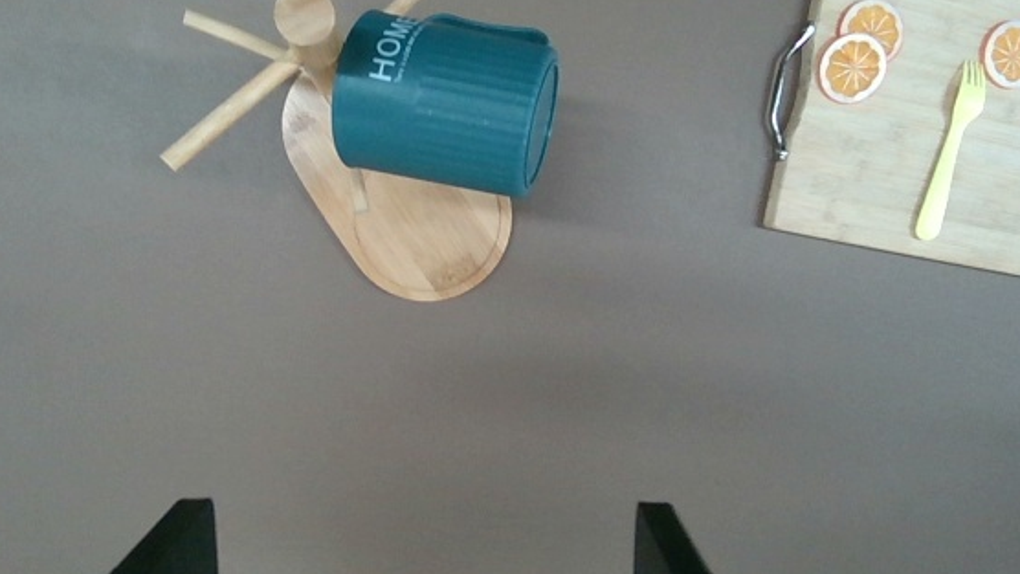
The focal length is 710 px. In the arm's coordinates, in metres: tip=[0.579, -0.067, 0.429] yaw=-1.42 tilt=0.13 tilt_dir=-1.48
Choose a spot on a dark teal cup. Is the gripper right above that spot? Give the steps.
Dark teal cup: pixel (446, 98)
Where the gripper would land: (390, 302)
Offset right in the picture ≈ 0.026 m
Offset up in the picture ≈ 0.129 m
Picture right, in the arm's axes = (cos(yaw), sin(yaw)) = (cos(-1.42), sin(-1.42)) = (0.150, -0.989)
Picture up, in the arm's axes = (-sin(yaw), cos(yaw)) = (0.989, 0.150)
Move = offset right × picture right + offset up × picture up = 0.026 × (0.150, -0.989) + 0.129 × (0.989, 0.150) = (0.131, -0.006) m
Goal = tip + move = (0.579, -0.067) + (0.131, -0.006) = (0.710, -0.073) m
Length of the move = √(0.131² + (-0.006)²) = 0.131 m
Lined up (within 0.02 m)? 0.131 ≥ 0.02, so no
